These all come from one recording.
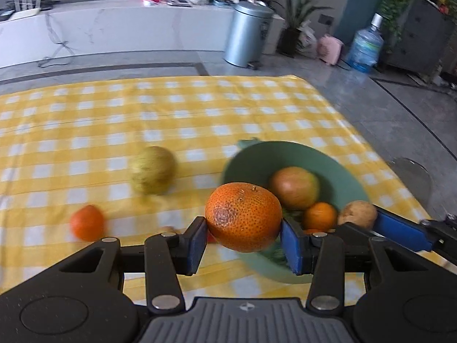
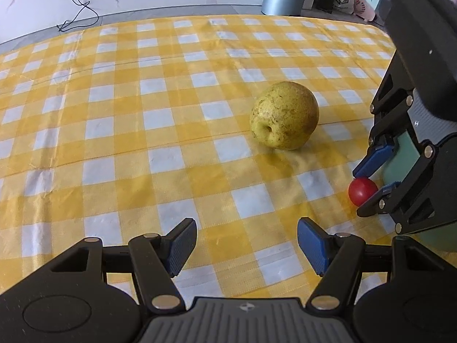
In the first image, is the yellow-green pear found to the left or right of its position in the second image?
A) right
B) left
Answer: B) left
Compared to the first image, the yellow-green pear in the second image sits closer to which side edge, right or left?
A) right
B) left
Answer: A) right
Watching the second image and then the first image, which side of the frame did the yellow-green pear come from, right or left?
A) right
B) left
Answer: A) right
